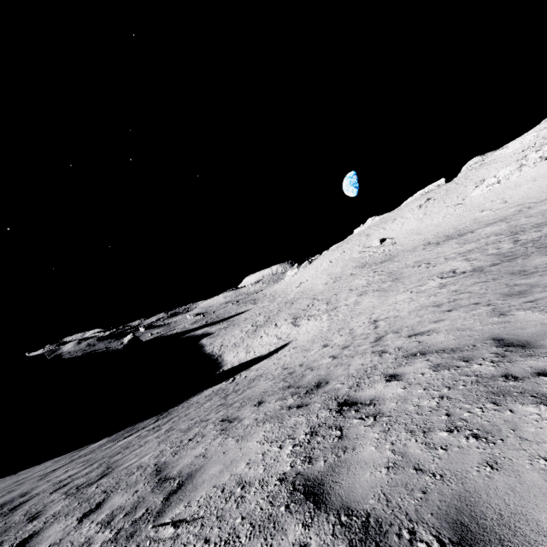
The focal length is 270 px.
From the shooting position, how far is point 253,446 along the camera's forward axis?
4.68 m

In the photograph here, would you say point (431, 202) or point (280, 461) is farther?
point (431, 202)

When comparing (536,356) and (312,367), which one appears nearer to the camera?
(536,356)

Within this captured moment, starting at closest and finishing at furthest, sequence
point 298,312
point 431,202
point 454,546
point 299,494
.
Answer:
point 454,546, point 299,494, point 298,312, point 431,202

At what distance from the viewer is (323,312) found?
3256 cm

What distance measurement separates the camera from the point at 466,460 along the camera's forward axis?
95.9 inches

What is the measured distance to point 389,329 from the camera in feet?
36.0

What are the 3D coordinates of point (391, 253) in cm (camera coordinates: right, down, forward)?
(2103, -359, 4894)

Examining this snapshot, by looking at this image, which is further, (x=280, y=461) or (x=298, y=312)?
(x=298, y=312)

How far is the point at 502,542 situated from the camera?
1.70 meters

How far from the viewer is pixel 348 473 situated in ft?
9.39

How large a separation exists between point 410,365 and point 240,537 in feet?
13.6

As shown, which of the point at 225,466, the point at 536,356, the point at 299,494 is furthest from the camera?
the point at 225,466

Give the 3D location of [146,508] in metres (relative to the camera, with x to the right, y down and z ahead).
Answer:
(-1.88, 3.49, 4.06)

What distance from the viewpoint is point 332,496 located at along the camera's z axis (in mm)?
2613

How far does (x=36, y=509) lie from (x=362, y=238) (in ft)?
219

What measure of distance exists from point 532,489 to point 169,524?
376cm

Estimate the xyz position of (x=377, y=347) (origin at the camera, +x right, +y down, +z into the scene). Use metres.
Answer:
(3.25, 2.32, 8.57)

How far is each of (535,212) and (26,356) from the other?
4146 inches

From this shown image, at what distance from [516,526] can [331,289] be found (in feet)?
141

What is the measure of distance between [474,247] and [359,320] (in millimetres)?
13464

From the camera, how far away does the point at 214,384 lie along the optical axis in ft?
81.5

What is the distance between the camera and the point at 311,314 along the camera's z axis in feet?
114
